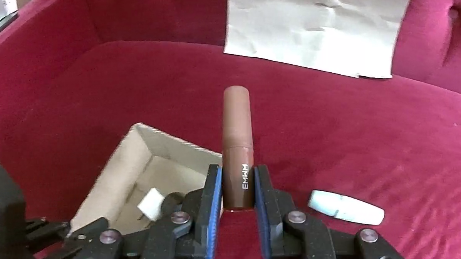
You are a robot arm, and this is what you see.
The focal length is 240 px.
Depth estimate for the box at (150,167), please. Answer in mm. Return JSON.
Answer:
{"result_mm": 288}
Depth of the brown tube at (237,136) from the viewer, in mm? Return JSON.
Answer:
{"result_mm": 129}
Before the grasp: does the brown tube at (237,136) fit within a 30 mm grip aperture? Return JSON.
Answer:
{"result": true}
